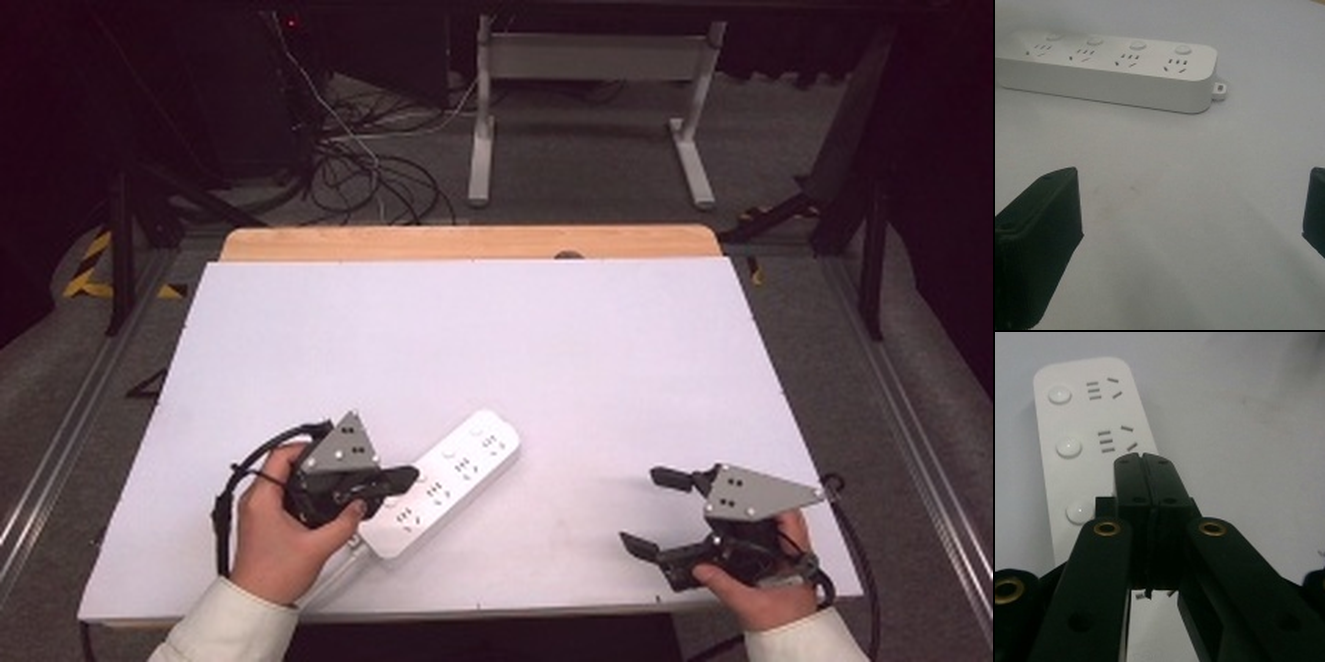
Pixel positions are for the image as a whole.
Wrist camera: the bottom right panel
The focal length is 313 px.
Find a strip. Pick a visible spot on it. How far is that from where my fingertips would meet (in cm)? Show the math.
Where the fingertips would meet: at (1146, 499), depth ≈ 11.2 cm
Strip: at (1076, 414), depth ≈ 19.7 cm
Forward = object depth - fingertip depth = 19.7 - 11.2 = 8.5 cm
Right of the fingertips ≈ -3.7 cm
Down from the fingertips ≈ -5.2 cm
Straight-line distance = √(forward² + right² + down²) = √(8.5² + (-3.7)² + (-5.2)²) = 10.6 cm
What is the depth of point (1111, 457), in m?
0.182
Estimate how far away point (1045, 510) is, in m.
0.200
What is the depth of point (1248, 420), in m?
0.237
